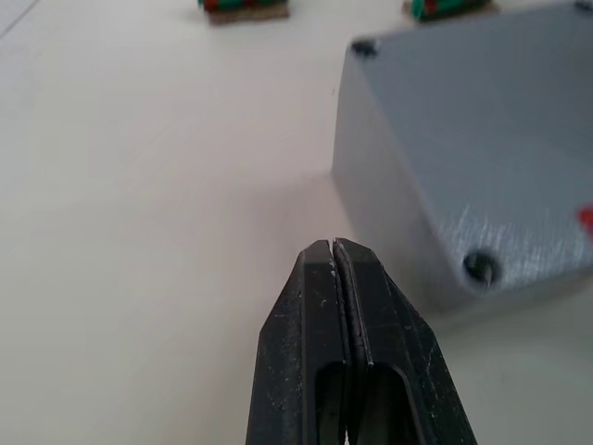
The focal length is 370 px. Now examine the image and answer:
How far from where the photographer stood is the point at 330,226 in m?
0.13

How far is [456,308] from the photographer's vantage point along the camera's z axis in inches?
2.98

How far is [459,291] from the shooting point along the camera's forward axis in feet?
0.23

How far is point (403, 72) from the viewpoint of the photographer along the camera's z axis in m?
0.09

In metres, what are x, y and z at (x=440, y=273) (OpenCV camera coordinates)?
(0.030, 0.011, 0.076)

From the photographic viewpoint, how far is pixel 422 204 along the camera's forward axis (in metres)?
0.08

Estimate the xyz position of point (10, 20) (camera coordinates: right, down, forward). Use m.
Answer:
(-0.150, -0.105, 0.188)

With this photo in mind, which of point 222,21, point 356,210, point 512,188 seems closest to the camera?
point 512,188

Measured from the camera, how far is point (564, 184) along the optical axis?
0.08 meters

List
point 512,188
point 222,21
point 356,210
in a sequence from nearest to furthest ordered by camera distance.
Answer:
point 512,188 < point 356,210 < point 222,21

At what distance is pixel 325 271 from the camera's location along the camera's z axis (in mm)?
76

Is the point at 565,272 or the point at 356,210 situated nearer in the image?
the point at 565,272

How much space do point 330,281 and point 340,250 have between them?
1.4 centimetres

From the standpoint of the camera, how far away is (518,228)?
7.3 cm

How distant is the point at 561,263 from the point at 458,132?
35 millimetres

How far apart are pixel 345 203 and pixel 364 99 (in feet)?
0.16

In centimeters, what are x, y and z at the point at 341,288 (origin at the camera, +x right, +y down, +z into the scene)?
(0.9, 1.3, 7.3)

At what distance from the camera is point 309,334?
61 mm

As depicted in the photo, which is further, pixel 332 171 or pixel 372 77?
pixel 332 171

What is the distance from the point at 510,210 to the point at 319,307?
4.5 cm

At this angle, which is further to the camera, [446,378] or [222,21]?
[222,21]

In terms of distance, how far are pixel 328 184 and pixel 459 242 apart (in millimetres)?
70
